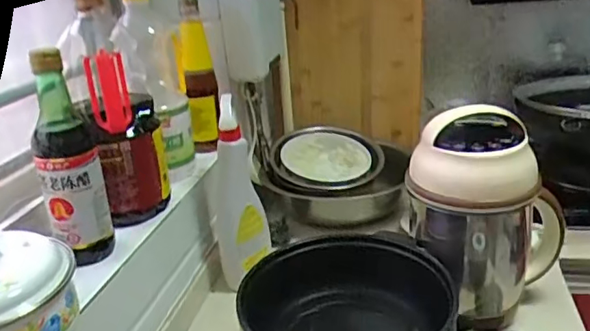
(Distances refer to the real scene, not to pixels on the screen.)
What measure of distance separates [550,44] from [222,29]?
2.735 ft

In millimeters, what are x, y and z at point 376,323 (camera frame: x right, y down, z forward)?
(104, 202, 686)

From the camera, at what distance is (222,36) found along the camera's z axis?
105.5 centimetres

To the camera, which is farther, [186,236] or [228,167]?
[186,236]

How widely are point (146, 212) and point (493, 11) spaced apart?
90.6 cm

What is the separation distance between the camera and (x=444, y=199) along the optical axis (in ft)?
2.140

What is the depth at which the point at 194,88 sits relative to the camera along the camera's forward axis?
1.021m

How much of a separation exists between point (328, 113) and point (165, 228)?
0.518 meters

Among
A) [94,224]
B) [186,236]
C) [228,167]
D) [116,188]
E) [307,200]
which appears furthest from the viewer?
[186,236]

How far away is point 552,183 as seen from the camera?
1.115m

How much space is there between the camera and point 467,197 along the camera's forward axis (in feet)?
2.088

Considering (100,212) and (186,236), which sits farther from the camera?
(186,236)

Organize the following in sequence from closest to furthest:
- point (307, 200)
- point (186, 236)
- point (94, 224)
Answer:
point (94, 224) < point (307, 200) < point (186, 236)

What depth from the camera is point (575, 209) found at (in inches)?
40.97

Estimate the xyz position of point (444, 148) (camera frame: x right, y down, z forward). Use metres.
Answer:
(0.184, -0.021, 0.661)

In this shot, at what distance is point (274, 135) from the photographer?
1.328 m

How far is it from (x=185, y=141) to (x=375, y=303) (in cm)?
40.9

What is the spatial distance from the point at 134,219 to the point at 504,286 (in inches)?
20.69

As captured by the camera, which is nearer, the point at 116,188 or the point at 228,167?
the point at 116,188

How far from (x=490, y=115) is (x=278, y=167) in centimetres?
52.1

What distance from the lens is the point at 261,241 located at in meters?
0.886

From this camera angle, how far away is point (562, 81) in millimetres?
1193

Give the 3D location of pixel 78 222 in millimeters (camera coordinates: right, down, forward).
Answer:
(-250, 66, 619)
